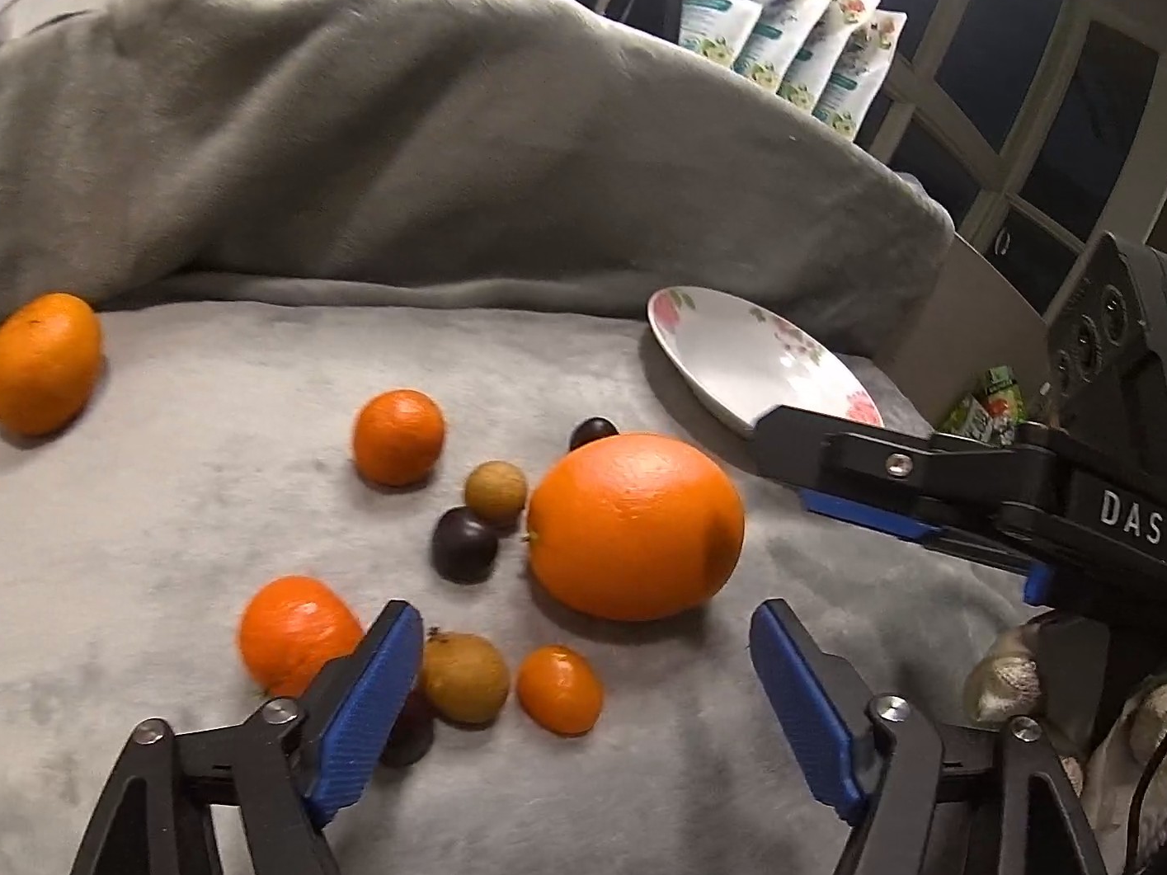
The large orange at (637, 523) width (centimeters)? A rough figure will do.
7cm.
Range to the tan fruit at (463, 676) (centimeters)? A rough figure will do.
13cm.
